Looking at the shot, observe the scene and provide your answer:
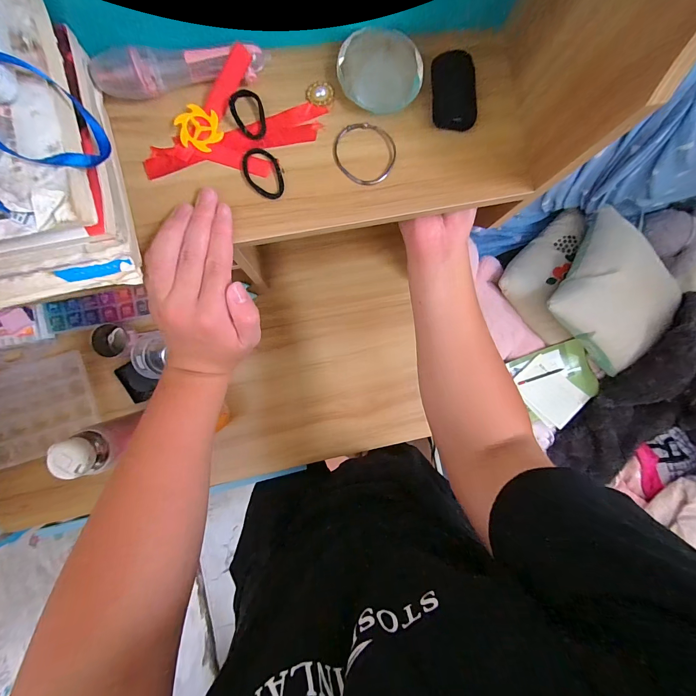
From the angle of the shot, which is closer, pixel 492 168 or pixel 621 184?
pixel 492 168

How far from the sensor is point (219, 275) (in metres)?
0.292

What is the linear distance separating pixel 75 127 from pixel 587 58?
0.379m

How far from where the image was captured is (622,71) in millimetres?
225

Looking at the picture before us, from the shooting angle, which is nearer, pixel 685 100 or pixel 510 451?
pixel 510 451

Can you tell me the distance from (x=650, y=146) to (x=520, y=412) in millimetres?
618

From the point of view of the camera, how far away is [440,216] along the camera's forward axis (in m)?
0.346

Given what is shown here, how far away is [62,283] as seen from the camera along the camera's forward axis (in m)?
0.276

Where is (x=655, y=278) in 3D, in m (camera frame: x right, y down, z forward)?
(0.778, -0.177, 0.837)

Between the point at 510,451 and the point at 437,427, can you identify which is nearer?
the point at 510,451

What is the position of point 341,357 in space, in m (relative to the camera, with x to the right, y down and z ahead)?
(-0.014, 0.020, 0.711)

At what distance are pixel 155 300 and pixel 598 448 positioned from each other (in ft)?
3.746

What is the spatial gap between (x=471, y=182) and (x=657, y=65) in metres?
0.137

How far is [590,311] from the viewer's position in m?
0.848

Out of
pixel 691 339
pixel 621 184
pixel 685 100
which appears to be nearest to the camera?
pixel 685 100

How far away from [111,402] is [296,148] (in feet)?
1.902

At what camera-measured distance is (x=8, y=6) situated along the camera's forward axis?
212 mm

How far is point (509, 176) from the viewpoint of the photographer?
320 mm

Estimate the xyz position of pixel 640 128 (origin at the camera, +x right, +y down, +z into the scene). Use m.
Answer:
(0.491, -0.369, 0.556)

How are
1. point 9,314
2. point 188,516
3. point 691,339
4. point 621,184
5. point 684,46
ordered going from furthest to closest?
point 691,339
point 621,184
point 9,314
point 188,516
point 684,46

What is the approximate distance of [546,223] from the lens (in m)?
0.993

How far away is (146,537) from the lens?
0.865 feet

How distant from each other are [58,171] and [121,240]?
54 mm
